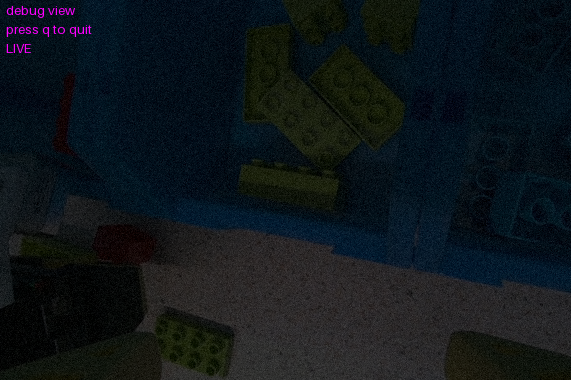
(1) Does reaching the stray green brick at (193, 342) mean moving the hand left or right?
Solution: Left
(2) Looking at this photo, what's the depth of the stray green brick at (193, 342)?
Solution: Approximately 27.7cm
